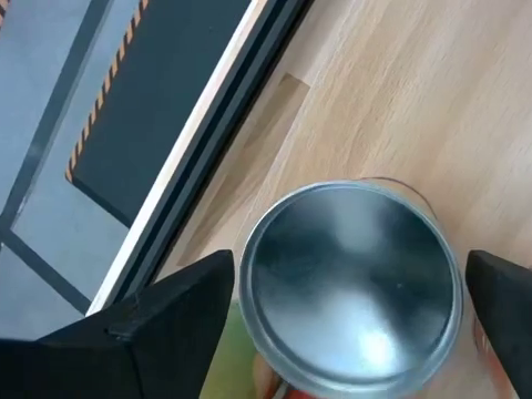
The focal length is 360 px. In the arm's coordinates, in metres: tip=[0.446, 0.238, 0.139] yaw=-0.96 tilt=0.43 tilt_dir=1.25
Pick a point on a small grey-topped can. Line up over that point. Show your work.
Small grey-topped can: pixel (351, 299)
Going straight down, the gripper lands at: (352, 265)
Gap right in the image ≈ 0.001 m
Gap up in the image ≈ -0.009 m
Image right, in the arm's axes = (cos(yaw), sin(yaw)) = (cos(-0.96), sin(-0.96)) = (0.574, -0.819)
Image up, in the arm's axes = (-sin(yaw), cos(yaw)) = (0.819, 0.574)
Move = gap right * image right + gap up * image up = 0.001 * (0.574, -0.819) + (-0.009) * (0.819, 0.574) = (-0.007, -0.006) m
Goal = tip + move = (0.446, 0.238) + (-0.007, -0.006) = (0.439, 0.232) m
Length of the move = sqrt((-0.007)^2 + (-0.006)^2) = 0.009 m
Lined up to begin with (within 0.02 m)? 0.009 < 0.02, so yes
